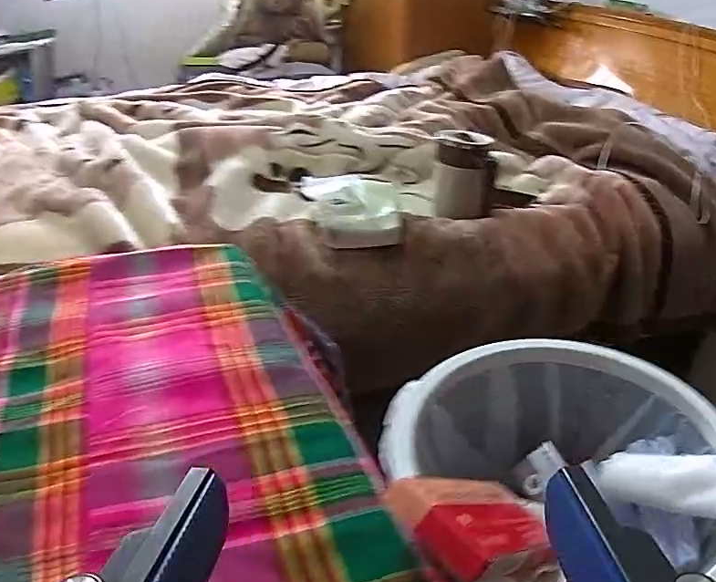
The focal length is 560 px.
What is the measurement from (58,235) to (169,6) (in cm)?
213.7

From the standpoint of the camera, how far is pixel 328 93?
5.149 feet

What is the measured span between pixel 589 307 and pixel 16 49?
229.1 cm

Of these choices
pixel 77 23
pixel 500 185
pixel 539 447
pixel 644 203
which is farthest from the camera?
pixel 77 23

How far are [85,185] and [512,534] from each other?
854mm

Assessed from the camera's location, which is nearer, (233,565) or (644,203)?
(233,565)

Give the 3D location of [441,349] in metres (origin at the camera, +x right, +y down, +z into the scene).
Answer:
(0.107, 0.075, 0.711)

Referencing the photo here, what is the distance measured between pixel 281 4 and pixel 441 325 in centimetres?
220.2

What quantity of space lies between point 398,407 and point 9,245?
0.598 m

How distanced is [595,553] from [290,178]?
861 mm

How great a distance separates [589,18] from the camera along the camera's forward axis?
62.90 inches

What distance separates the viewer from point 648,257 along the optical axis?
82.2 centimetres

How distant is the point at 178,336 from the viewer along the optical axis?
1.336 feet

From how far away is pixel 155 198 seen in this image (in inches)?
30.17

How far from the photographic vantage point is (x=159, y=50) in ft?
7.875

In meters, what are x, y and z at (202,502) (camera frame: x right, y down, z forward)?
(-0.031, 0.041, 0.103)

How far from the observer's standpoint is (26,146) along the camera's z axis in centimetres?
109.4

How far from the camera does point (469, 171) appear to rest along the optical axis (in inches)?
30.78

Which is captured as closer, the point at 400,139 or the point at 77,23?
the point at 400,139

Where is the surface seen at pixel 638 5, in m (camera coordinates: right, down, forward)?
(0.868, -0.927, 1.454)

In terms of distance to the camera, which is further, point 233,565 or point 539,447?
point 539,447

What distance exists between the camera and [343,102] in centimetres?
150.2

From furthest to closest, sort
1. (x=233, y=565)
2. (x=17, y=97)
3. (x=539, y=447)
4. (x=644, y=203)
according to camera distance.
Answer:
1. (x=17, y=97)
2. (x=644, y=203)
3. (x=539, y=447)
4. (x=233, y=565)
